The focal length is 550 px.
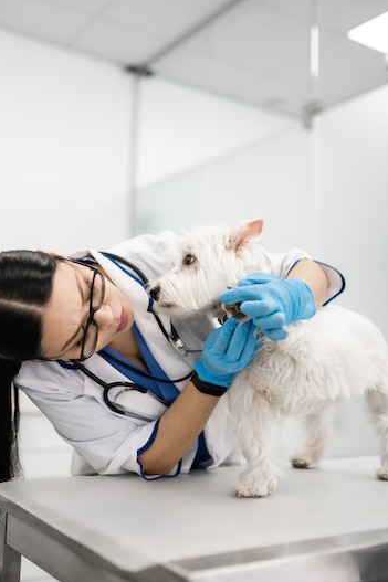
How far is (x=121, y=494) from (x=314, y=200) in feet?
6.12

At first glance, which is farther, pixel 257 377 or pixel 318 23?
pixel 318 23

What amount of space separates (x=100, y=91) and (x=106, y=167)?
53 centimetres

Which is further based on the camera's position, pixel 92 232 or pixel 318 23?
pixel 92 232

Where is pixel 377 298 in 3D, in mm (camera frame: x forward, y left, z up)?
(1938, -636, -27)

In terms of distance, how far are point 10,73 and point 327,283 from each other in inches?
120

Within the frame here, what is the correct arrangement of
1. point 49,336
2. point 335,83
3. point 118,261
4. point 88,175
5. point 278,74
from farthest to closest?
1. point 88,175
2. point 278,74
3. point 335,83
4. point 118,261
5. point 49,336

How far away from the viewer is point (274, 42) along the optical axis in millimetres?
3131

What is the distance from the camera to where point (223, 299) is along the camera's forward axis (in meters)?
0.91

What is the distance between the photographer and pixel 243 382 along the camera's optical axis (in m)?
1.02

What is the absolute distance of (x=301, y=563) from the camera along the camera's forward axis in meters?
0.58

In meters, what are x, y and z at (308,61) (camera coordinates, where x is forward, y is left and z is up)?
(2.81, -0.58, 1.16)

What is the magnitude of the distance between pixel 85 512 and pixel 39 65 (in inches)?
135

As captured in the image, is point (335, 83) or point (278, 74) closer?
point (335, 83)

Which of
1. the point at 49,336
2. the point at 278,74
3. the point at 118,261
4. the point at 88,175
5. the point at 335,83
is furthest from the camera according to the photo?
the point at 88,175

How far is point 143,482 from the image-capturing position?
1062mm

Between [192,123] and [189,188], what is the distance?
54 centimetres

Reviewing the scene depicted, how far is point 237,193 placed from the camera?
3025mm

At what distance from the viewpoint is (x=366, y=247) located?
2126 millimetres

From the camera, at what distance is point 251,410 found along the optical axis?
1.01 metres

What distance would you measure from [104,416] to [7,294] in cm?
33

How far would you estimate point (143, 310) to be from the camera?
1174 mm

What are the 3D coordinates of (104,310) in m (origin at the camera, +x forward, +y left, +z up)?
(1.01, 0.16, -0.04)
